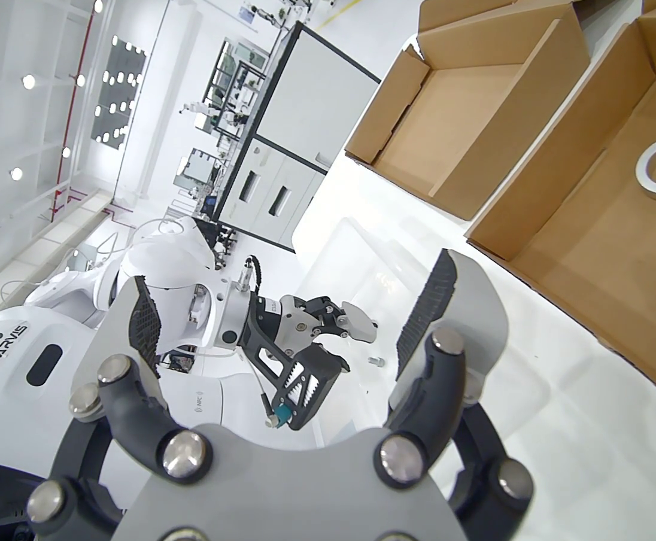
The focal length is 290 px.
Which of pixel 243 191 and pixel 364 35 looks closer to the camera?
pixel 243 191

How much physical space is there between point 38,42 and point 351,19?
4352mm

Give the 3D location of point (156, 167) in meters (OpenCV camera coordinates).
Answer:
(-3.437, -2.019, 5.266)

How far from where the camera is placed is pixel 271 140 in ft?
3.31

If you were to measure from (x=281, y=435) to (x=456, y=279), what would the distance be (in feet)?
1.52

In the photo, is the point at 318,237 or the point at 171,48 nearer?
the point at 318,237

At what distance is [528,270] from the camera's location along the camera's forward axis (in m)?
0.29

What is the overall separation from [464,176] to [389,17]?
3021mm

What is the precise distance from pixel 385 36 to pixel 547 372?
9.766ft

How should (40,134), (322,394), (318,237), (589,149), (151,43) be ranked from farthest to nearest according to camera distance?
(151,43) > (40,134) > (318,237) > (589,149) > (322,394)

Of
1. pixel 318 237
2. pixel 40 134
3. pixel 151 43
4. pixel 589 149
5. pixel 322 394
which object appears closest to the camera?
pixel 322 394

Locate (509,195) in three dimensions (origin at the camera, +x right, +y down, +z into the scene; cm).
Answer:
(15.9, -6.5, 26.3)

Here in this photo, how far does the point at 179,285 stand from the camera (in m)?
0.26

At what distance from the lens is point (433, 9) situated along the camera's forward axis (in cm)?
48.5

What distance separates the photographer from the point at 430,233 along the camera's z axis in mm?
413

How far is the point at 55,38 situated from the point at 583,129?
248.60 inches

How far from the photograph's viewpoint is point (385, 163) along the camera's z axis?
56.7 centimetres

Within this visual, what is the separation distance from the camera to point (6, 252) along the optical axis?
13.529 ft

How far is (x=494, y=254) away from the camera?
0.955ft

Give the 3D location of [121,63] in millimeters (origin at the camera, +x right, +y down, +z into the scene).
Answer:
(-3664, -3678, 4446)

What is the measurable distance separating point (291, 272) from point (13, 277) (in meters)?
5.11

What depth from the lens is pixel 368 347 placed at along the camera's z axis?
44.1 centimetres

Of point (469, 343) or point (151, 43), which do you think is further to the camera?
point (151, 43)
